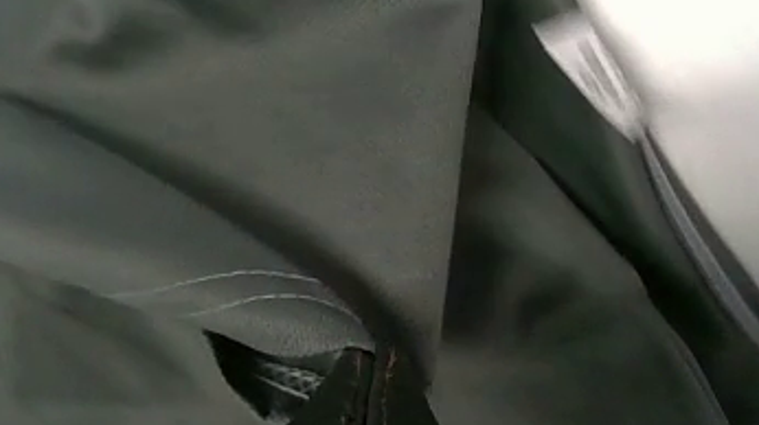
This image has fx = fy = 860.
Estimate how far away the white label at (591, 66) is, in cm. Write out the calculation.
True size: about 3.1 cm
Endpoints: (553, 18), (640, 126)
Apparent size = sqrt((640 - 553)^2 + (126 - 18)^2) = 139 px
Depth = focal length * true size / apparent size = 860 * 3.1 / 139 = 19.2 cm
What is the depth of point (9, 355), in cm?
26.7
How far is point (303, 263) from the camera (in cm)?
19.3
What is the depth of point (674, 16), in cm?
19.0
